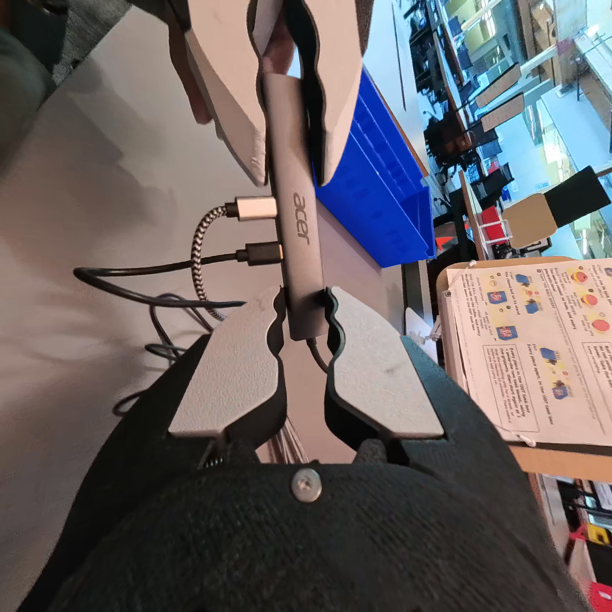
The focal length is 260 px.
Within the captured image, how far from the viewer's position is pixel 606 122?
4626 millimetres

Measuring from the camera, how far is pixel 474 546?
43mm

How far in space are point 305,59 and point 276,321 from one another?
12.0 centimetres

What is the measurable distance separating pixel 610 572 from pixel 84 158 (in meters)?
3.002

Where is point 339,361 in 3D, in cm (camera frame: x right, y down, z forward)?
(1.1, 1.8, 8.3)

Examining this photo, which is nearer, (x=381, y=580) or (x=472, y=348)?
(x=381, y=580)

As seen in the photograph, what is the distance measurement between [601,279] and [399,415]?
580 mm

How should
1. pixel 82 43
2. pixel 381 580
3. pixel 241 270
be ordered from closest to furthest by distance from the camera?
1. pixel 381 580
2. pixel 241 270
3. pixel 82 43

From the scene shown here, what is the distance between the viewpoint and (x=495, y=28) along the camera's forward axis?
4476mm

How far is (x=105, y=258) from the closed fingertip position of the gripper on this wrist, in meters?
0.156

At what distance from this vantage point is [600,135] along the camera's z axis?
15.292 feet

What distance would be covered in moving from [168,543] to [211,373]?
4.1cm

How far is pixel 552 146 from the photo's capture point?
4928 millimetres

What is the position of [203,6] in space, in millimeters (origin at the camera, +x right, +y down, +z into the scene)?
(-37, -109, 93)

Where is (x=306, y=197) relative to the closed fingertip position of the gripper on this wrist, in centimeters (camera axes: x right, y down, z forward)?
(0.0, -4.4, -2.2)

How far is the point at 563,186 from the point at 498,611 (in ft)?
7.554

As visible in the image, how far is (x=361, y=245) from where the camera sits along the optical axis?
49.2cm

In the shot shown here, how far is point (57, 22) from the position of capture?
2.057ft

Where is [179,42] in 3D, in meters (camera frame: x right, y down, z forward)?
(-0.058, -0.120, 0.117)

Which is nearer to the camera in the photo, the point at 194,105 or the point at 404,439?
the point at 404,439

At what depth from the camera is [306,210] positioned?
123 millimetres

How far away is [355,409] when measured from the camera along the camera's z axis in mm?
68

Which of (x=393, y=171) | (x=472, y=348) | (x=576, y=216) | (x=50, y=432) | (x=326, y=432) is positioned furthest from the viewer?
(x=576, y=216)

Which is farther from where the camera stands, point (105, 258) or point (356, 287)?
point (356, 287)

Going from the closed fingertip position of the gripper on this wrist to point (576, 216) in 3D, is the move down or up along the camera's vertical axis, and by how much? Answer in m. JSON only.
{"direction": "up", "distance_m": 0.507}

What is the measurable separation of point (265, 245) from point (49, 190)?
17.1 centimetres

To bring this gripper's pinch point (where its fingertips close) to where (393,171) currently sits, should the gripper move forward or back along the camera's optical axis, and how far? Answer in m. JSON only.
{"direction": "forward", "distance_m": 0.402}
